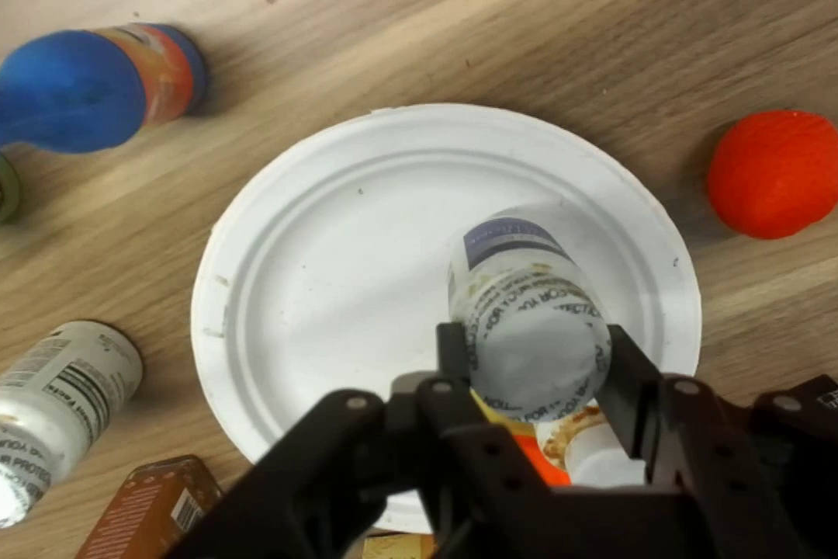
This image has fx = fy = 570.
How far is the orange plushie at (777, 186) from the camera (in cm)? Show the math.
Physical size ~ 4.4 cm
Endpoints: (777, 110), (777, 238)
Size in pixels = 238 - 110 = 128 px
Distance = focal length * physical size / size in pixels = 570 * 4.4 / 128 = 19.6 cm
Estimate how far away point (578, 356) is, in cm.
14.9
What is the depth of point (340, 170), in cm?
21.3
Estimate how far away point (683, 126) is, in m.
0.22
